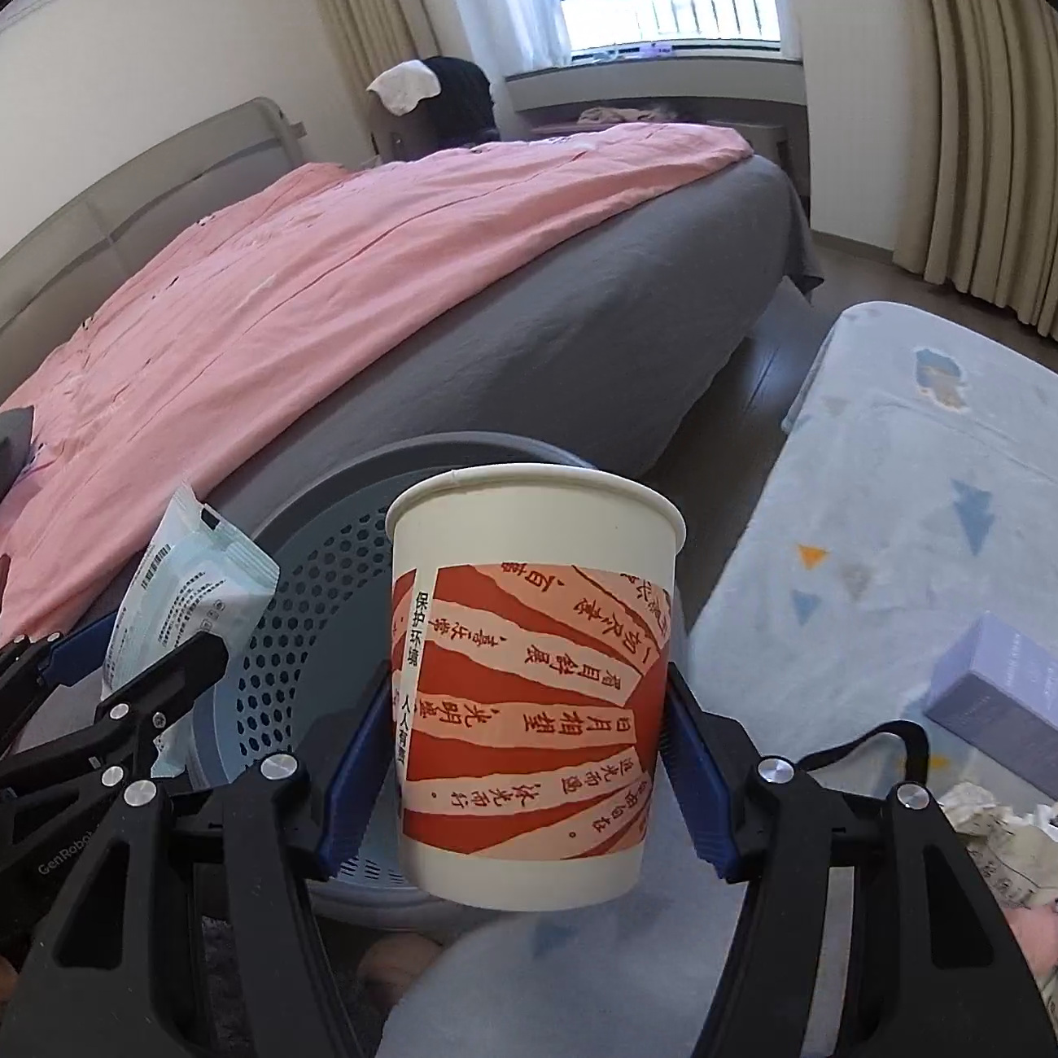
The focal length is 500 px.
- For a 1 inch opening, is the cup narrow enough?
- No.
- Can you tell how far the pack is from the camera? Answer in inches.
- About 5.6 inches.
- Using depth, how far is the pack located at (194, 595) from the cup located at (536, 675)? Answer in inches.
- ~5.2 inches
